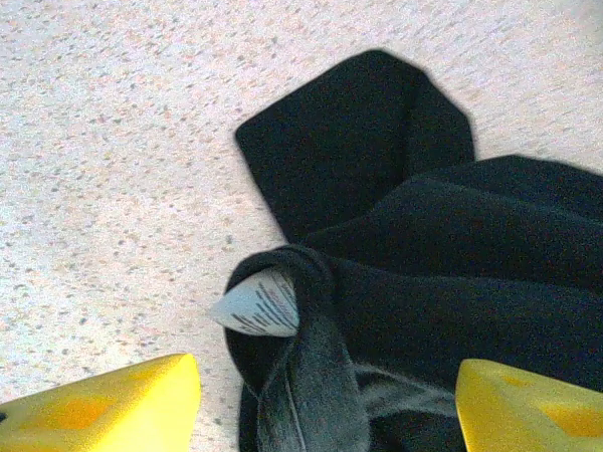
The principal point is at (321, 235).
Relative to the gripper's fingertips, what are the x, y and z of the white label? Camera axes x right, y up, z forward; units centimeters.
(-2.5, 0.8, 5.3)
